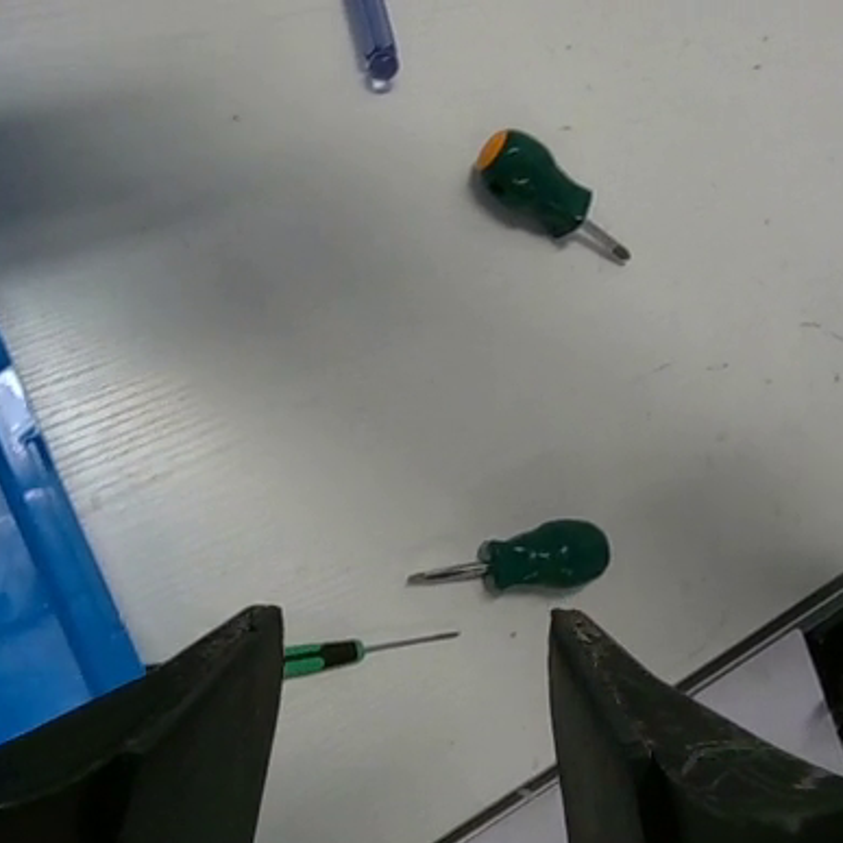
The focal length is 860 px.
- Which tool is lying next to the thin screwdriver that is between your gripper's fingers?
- A stubby green-handled screwdriver is lying next to it.
- Compare the blue handle at pixel (373, 40) and the spot at pixel (351, 650): which is nearer the fingertips? Use a full sentence.
- Comparing distances from the fingertips to the blue handle at pixel (373, 40) and to the spot at pixel (351, 650), the shorter one belongs to the spot at pixel (351, 650).
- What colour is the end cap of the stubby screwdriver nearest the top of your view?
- Orange
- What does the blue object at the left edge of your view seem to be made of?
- Shiny plastic
